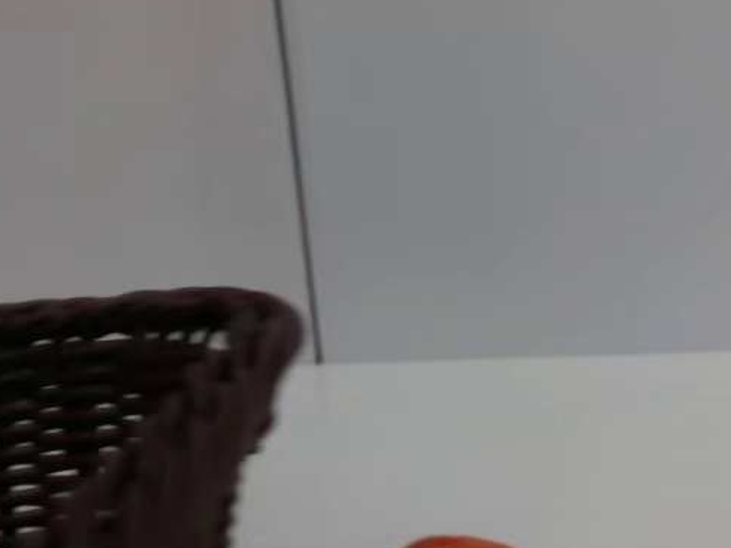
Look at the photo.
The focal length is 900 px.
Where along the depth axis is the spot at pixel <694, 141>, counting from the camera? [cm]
Somewhere near 50.5 cm.
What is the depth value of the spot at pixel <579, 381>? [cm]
Estimated at 53.4 cm.
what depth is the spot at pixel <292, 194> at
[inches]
Approximately 21.8 in.
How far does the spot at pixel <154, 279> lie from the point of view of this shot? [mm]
Close to 589 mm.
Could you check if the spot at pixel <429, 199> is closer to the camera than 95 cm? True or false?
true
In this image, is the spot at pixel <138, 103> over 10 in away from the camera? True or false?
true
